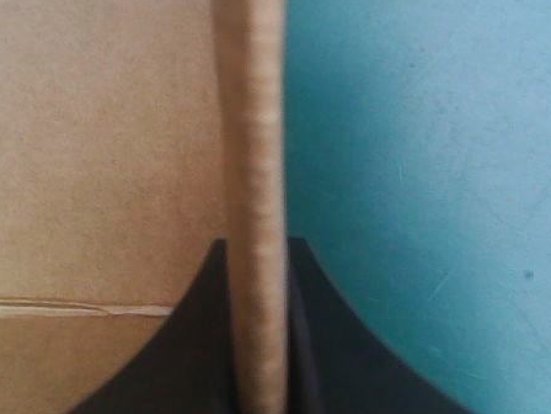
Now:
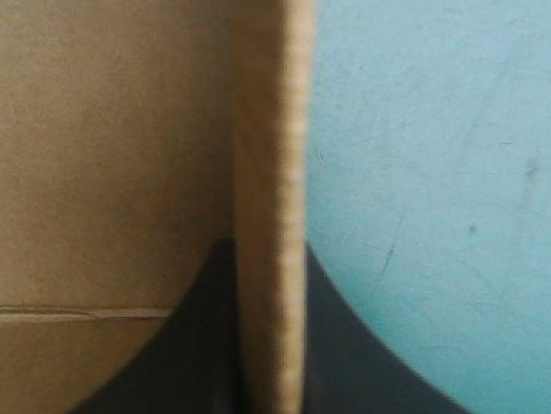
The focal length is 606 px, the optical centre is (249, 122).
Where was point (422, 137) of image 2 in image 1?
[499, 179]
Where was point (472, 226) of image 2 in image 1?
[530, 272]
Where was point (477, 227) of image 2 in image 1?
[535, 274]
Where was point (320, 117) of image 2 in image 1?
[409, 140]
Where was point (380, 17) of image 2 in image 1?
[484, 68]
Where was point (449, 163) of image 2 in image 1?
[520, 208]
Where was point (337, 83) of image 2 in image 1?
[432, 115]
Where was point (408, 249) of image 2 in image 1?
[463, 275]
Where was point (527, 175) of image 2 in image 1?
out of view
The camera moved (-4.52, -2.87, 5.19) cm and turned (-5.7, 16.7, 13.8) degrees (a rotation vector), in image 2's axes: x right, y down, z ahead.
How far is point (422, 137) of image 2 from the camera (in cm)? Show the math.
In image 1: (499, 179)
Lens distortion: small
Corrected for the turn = (499, 179) rotated by (5.7, -16.7, -13.8) degrees = (310, 80)
Parallax in x = 310 - 422 = -112 px
Pixels from centre = 310 - 249 = 61 px
Depth = (focal length * move right - pixels from centre * move ahead) / parallax = (606 * (-4.52) - 61 * 5.19) / (-112) = (-2739.12 - 316.59) / (-112) = -3055.71 / (-112) = 27.3 cm
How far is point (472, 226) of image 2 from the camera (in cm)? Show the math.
In image 1: (530, 272)
Lens distortion: small
Corrected for the turn = (530, 272) rotated by (5.7, -16.7, -13.8) degrees = (352, 155)
Parallax in x = 352 - 472 = -120 px
Pixels from centre = 352 - 249 = 103 px
Depth = (focal length * move right - pixels from centre * move ahead) / parallax = (606 * (-4.52) - 103 * 5.19) / (-120) = (-2739.12 - 534.57) / (-120) = -3273.69 / (-120) = 27.3 cm
